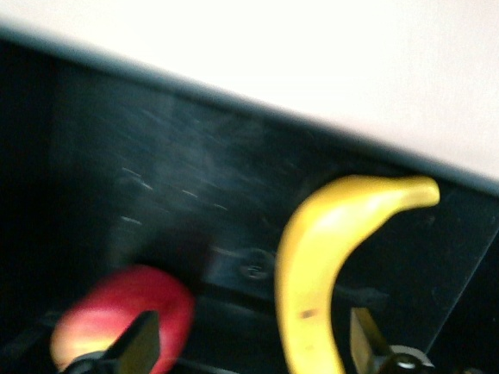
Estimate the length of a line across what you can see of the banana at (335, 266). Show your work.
Real span ≈ 14.3 cm
Opposite edges: (288, 367), (379, 177)
Apparent span = √((379 - 288)² + (367 - 177)²) = 211 px
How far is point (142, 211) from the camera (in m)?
0.235
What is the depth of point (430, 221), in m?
0.225
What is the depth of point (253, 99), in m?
0.206
